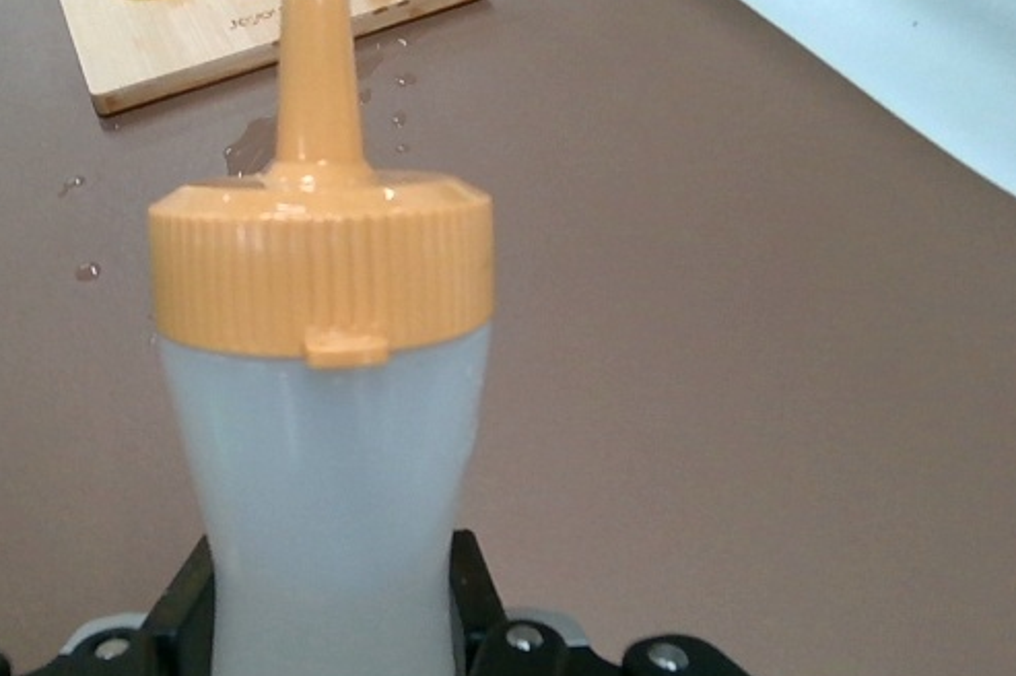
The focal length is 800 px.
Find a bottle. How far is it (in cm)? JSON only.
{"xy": [326, 283], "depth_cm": 10.9}
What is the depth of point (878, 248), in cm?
34.8
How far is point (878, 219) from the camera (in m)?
0.359
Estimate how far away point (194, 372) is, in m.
0.119
